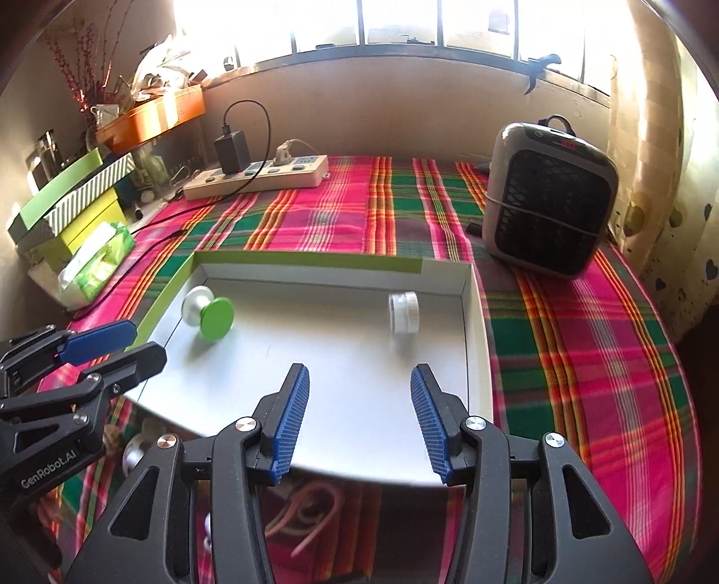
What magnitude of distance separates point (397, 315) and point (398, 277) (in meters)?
0.04

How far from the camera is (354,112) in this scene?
0.43m

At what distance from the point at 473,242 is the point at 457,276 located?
88 mm

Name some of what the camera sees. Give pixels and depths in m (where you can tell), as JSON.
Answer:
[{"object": "green-and-white spool", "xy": [208, 311], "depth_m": 0.177}, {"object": "pink band", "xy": [335, 497]}, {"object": "small white jar", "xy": [403, 311], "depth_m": 0.175}, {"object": "grey fan heater", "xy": [550, 202], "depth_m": 0.170}, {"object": "charger", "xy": [233, 153], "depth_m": 0.358}]

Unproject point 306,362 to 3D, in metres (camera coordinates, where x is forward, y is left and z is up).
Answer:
(0.180, 0.034, -0.041)

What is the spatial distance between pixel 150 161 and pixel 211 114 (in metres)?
0.18

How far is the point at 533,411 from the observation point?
0.14 meters

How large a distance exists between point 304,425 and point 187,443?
0.297 feet

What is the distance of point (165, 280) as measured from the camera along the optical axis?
0.831 ft

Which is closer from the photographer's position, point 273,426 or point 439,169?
point 273,426

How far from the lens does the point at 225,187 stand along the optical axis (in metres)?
0.38

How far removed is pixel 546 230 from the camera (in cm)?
18.5

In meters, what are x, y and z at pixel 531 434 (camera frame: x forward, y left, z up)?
(0.133, -0.109, -0.083)

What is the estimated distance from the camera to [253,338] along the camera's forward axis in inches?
7.66

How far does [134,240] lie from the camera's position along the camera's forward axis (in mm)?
311

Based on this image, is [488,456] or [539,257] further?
[539,257]

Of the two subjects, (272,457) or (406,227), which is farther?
(406,227)

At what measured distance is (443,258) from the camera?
0.810 feet
